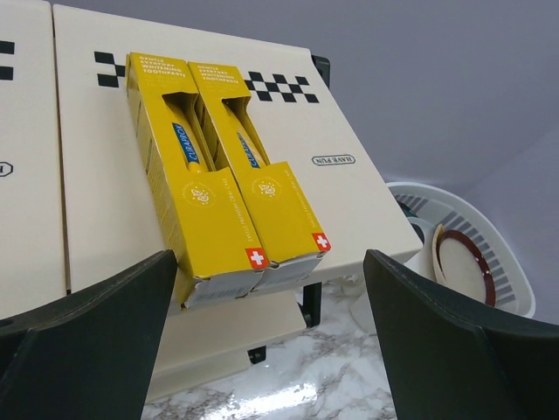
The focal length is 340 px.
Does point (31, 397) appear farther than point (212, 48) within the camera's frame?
No

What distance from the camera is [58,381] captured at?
74 mm

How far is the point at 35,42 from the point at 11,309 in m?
0.184

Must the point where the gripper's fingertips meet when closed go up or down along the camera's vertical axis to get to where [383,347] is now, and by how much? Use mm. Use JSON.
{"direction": "down", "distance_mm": 29}

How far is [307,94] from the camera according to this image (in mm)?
318

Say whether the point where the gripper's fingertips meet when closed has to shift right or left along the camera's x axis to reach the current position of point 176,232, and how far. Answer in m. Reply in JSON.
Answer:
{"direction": "left", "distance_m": 0.041}

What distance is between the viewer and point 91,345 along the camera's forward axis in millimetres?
85

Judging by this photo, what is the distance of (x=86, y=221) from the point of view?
17.2 centimetres

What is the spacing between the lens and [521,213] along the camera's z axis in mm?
768

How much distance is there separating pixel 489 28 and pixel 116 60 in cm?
49.9

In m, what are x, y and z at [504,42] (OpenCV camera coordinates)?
(0.333, -0.256, 0.506)

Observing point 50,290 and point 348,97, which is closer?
point 50,290

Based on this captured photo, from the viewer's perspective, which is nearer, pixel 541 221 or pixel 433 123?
pixel 433 123

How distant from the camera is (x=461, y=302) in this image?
0.279 feet

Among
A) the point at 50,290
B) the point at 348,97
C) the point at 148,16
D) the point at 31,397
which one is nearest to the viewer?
the point at 31,397

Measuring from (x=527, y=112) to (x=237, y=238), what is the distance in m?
0.736

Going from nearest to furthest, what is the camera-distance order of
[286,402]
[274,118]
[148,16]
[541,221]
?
[274,118]
[148,16]
[286,402]
[541,221]

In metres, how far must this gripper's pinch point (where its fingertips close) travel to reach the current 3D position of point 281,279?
0.034

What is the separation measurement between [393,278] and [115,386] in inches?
3.48

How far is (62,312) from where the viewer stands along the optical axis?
0.082 m

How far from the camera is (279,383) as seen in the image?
0.588 m

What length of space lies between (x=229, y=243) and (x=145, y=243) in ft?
0.176

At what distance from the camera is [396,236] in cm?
25.1

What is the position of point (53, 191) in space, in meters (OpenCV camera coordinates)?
(-0.118, -0.012, 0.175)

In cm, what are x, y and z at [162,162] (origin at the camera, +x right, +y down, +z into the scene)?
(-5.9, -2.5, 16.7)

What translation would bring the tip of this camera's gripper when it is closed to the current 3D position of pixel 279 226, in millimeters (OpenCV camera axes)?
(5, -13, 21)

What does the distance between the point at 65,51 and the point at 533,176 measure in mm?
871
